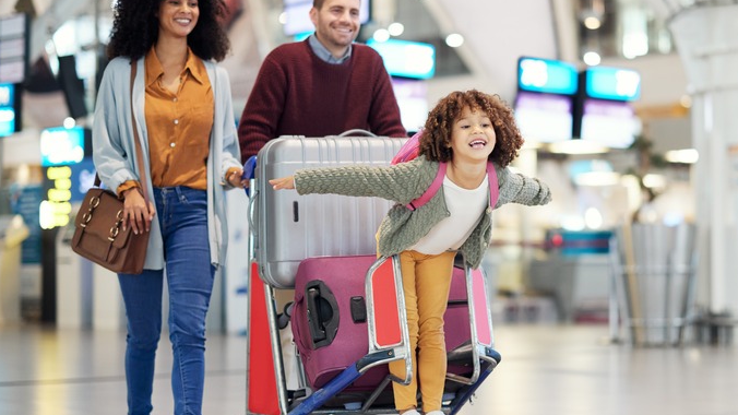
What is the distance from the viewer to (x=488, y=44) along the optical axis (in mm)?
18641

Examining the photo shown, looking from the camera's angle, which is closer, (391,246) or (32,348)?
(391,246)

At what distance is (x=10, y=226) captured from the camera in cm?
1726

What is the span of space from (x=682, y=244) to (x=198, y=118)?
29.6 feet

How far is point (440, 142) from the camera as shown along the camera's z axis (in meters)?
3.47

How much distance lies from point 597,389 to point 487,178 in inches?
161

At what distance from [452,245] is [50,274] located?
14.9 m

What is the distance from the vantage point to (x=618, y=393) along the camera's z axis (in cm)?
703

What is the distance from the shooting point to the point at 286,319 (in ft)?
13.2

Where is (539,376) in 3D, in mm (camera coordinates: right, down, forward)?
(1170, 1155, 8260)

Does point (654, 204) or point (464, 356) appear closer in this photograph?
point (464, 356)

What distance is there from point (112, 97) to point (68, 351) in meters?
7.02

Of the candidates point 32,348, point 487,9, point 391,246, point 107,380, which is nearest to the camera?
point 391,246

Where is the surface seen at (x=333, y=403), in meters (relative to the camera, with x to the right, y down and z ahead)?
(-0.11, 0.58, 3.57)

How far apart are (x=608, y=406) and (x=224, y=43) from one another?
10.2ft

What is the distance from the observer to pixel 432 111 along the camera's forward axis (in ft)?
11.6

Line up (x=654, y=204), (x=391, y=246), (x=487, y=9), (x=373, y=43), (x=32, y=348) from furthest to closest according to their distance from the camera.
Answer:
(x=654, y=204), (x=487, y=9), (x=373, y=43), (x=32, y=348), (x=391, y=246)

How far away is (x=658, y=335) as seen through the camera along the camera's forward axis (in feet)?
40.1

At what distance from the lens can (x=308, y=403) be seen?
349 centimetres

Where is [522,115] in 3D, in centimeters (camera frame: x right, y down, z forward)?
(198, -119, 1558)

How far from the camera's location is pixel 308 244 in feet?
12.1

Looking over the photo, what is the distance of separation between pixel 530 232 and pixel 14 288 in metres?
11.7

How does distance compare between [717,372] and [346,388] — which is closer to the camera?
[346,388]
